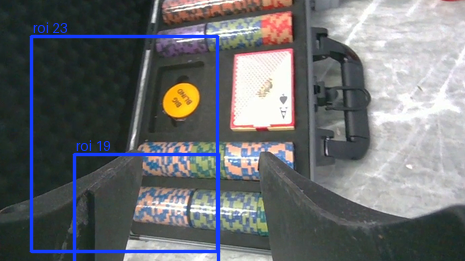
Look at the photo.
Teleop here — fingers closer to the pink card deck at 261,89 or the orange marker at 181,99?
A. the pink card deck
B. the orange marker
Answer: A. the pink card deck
